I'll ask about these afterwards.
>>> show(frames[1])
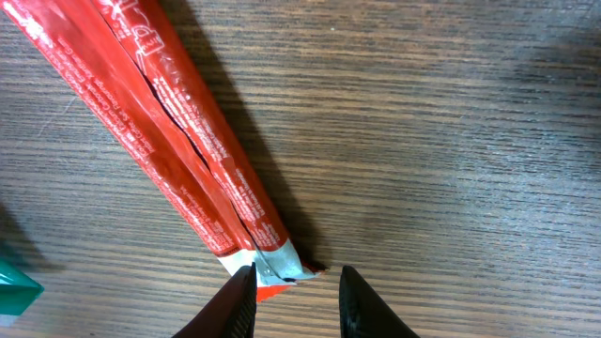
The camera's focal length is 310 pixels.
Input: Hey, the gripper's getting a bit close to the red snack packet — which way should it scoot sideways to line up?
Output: left
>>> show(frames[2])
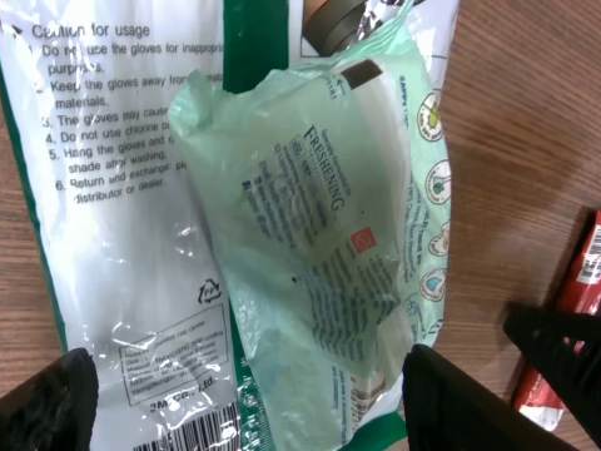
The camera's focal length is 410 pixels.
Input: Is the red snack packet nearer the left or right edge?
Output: right
